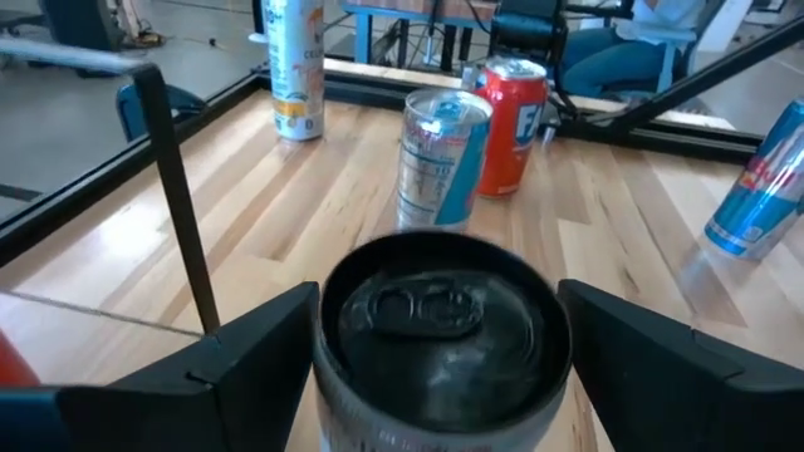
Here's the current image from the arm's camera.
**Question:** Reading across the image the way English is read, which one comes later, the red can located at (515,89) or the white can located at (303,43)? Format: JSON
**Answer:** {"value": "the red can"}

**Question:** If the arm picks up the white can located at (303,43) and sets it down on the red can located at (515,89), is its sideways motion in the image rightward? Format: JSON
**Answer:** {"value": "yes"}

